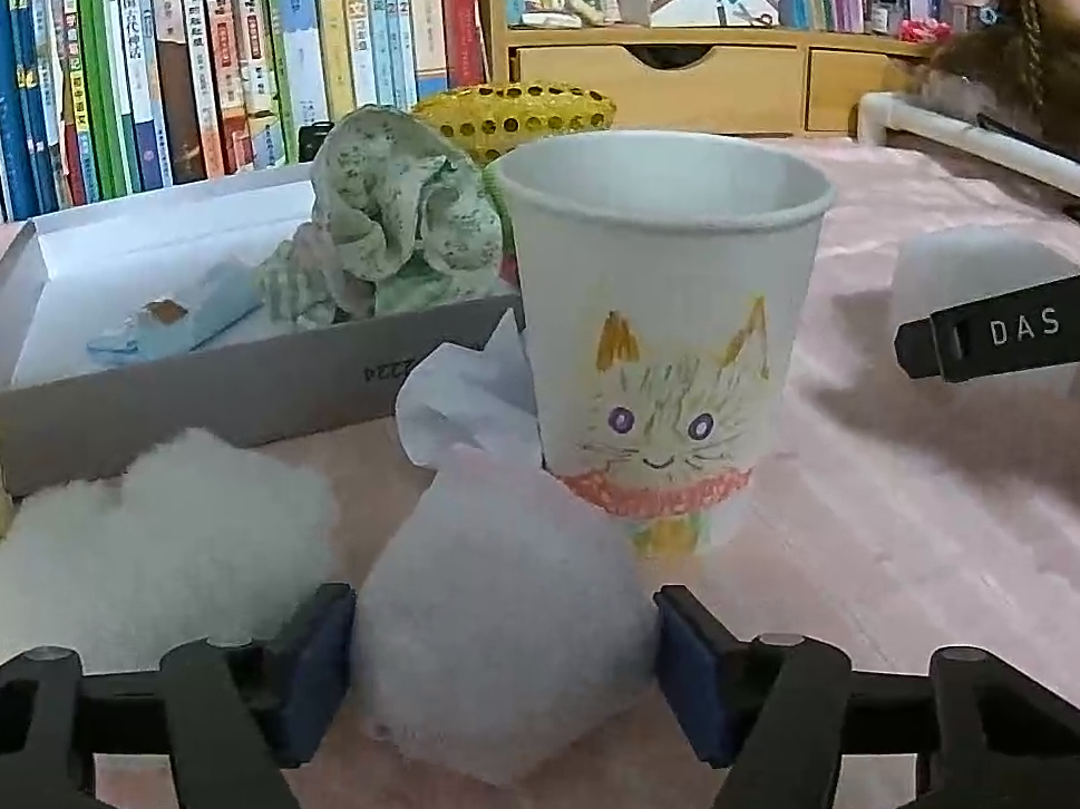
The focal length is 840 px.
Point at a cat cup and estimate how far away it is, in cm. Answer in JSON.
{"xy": [662, 347], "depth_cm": 16.3}
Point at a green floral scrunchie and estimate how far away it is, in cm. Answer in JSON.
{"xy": [395, 235], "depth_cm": 26.8}
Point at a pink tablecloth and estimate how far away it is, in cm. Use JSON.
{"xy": [963, 547], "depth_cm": 19.4}
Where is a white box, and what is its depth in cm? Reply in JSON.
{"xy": [250, 380], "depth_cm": 23.1}
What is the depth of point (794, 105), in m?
0.60
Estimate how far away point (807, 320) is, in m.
0.31
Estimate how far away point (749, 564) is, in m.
0.20
